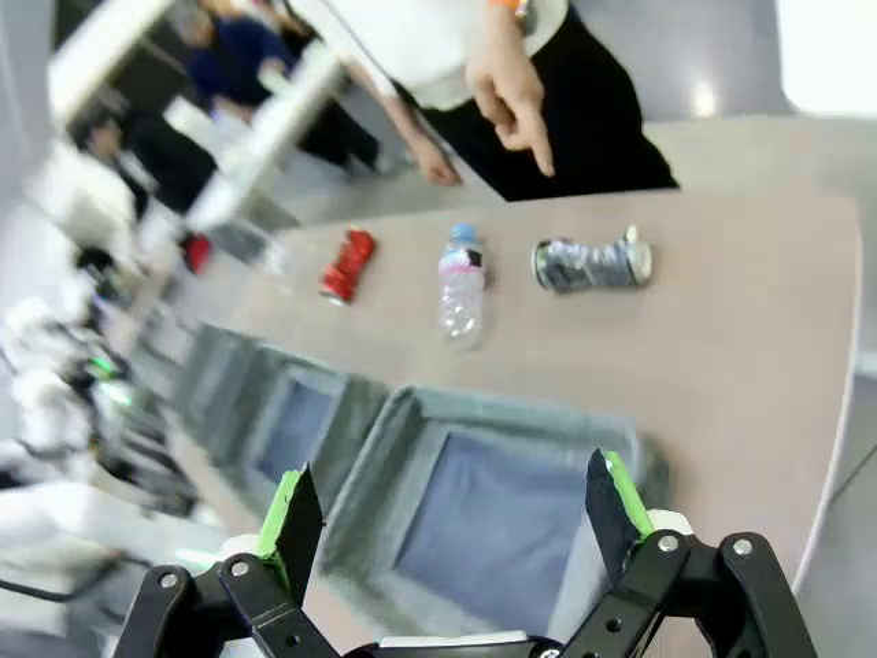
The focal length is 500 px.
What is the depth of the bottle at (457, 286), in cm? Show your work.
Real size ≈ 4.8 cm
Edge pixels: (442, 287), (483, 285)
Apparent size = √((483 - 442)² + (287 - 285)²) = 41 px
Depth = focal length · real size / apparent size = 500 · 4.8 / 41 = 58.5 cm
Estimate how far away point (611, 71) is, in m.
0.692
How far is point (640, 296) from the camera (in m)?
0.456
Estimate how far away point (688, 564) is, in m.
0.086
